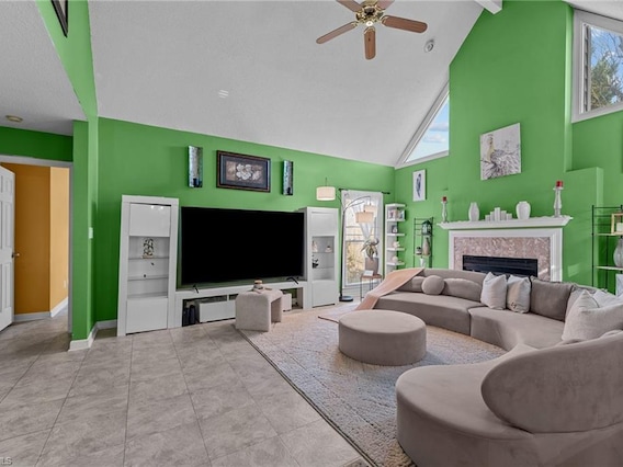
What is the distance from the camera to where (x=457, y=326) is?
12.6 feet

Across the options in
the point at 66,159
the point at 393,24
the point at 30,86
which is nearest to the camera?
the point at 30,86

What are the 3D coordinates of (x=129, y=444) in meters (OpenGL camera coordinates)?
(-1.09, -1.26, -1.93)

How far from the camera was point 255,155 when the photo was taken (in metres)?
5.45

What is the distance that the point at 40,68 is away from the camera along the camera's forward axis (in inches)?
92.1

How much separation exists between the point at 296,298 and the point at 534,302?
3.48 meters

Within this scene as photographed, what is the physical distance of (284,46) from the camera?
4348mm

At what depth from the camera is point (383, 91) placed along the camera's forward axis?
5.42 metres

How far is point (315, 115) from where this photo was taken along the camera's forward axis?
5436 mm

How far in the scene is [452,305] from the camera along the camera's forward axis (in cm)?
397

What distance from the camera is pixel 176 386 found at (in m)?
2.67

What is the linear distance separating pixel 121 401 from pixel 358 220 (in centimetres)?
433

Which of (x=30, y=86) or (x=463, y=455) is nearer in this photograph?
(x=463, y=455)

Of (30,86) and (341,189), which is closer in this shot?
(30,86)

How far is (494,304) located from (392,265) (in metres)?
3.11

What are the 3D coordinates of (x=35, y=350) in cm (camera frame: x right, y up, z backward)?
(-296, -125, -348)

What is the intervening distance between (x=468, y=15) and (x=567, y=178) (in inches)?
120

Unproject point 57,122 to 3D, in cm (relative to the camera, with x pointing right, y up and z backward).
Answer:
(-277, 122, -353)

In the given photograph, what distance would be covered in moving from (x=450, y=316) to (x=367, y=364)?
149 cm

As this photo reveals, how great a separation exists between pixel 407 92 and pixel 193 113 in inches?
142

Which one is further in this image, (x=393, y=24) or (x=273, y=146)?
(x=273, y=146)

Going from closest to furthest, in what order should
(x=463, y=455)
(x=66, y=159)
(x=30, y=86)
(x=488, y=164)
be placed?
(x=463, y=455) → (x=30, y=86) → (x=66, y=159) → (x=488, y=164)

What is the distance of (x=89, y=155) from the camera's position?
3.62 m
